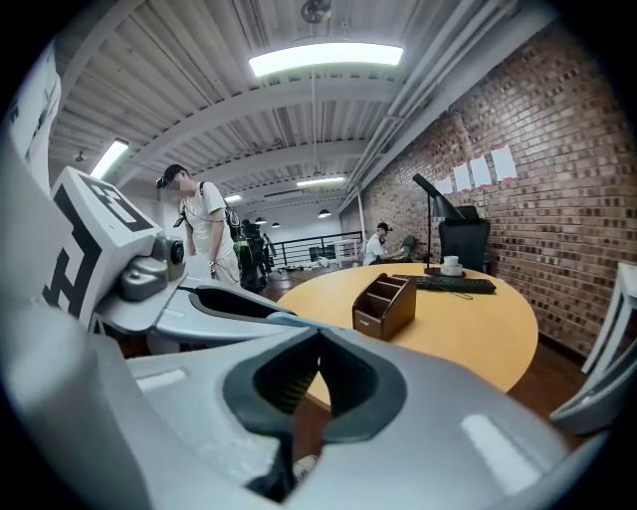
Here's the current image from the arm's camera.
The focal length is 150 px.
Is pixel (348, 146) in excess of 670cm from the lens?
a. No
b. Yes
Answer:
a
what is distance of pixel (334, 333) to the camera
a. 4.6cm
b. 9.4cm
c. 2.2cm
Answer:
b
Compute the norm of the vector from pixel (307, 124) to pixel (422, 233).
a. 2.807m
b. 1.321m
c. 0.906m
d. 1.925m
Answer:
a
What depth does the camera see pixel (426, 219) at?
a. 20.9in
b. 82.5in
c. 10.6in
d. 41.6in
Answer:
b
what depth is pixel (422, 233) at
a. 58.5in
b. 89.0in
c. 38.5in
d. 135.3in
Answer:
b
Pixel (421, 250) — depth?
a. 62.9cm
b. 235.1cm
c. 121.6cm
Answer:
b
